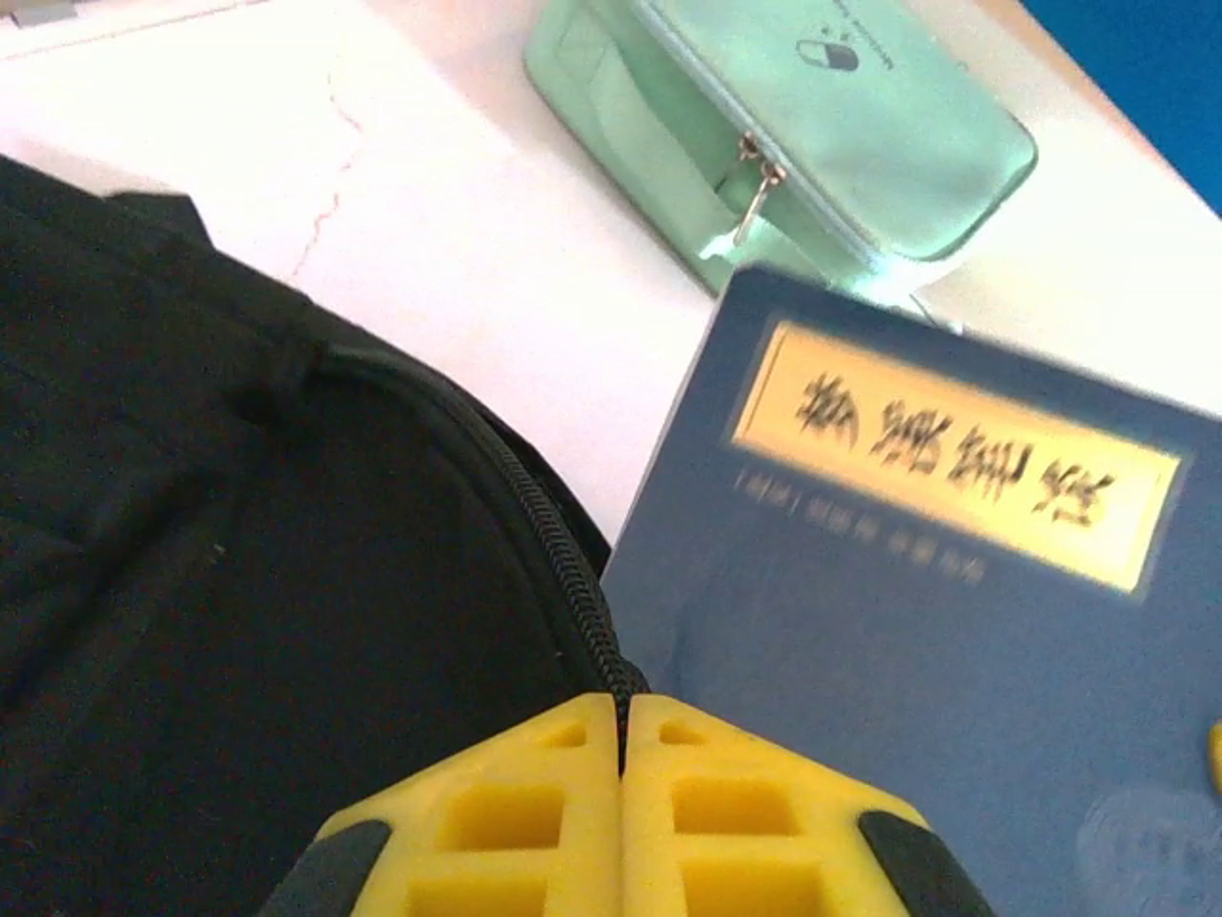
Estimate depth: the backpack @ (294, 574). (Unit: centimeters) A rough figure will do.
23 centimeters.
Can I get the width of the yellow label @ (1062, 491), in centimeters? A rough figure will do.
3 centimeters.
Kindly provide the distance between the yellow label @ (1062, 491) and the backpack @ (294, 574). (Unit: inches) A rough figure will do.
8 inches.
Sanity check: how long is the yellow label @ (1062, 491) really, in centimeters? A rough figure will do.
9 centimeters.
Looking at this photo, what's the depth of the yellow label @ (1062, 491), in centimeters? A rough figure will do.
16 centimeters.
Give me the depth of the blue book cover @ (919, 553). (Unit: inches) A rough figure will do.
6 inches.
